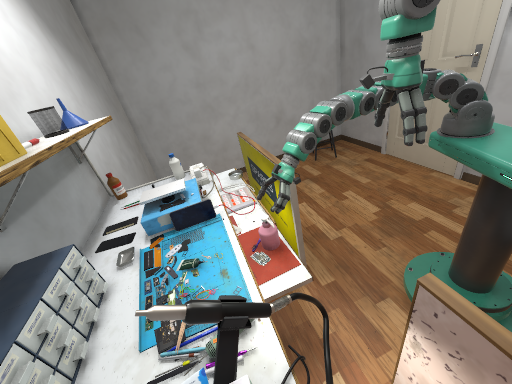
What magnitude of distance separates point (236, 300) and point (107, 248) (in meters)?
0.76

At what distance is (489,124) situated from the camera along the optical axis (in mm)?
863

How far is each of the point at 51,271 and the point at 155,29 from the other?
249.9 cm

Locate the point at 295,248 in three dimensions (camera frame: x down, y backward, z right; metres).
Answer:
(0.365, -1.412, 0.255)

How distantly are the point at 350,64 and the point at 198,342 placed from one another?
3.31 m

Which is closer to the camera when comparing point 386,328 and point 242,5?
point 386,328

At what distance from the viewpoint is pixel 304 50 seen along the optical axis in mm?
2727

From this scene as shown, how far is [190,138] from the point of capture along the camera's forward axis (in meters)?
2.73

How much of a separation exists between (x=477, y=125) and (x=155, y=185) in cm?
160.5

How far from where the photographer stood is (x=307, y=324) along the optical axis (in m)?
1.23

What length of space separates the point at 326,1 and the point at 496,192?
112.08 inches

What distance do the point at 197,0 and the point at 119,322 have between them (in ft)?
9.16

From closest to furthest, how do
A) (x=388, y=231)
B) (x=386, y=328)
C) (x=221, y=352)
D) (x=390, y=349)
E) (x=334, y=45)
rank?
1. (x=221, y=352)
2. (x=390, y=349)
3. (x=386, y=328)
4. (x=388, y=231)
5. (x=334, y=45)

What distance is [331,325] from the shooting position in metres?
1.20

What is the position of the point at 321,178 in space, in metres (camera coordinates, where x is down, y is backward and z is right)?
(-0.158, -2.563, 0.768)

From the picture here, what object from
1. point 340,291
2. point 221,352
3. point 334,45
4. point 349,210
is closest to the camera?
point 221,352

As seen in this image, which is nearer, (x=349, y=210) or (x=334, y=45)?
(x=349, y=210)

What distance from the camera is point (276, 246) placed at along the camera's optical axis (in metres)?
0.80

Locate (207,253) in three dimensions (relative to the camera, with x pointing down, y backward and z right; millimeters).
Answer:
(210, -748, -166)

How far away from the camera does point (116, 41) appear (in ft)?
6.99

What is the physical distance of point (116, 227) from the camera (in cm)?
102.5

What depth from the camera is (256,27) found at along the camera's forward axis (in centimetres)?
245.8

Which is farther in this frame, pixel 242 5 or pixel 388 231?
pixel 242 5
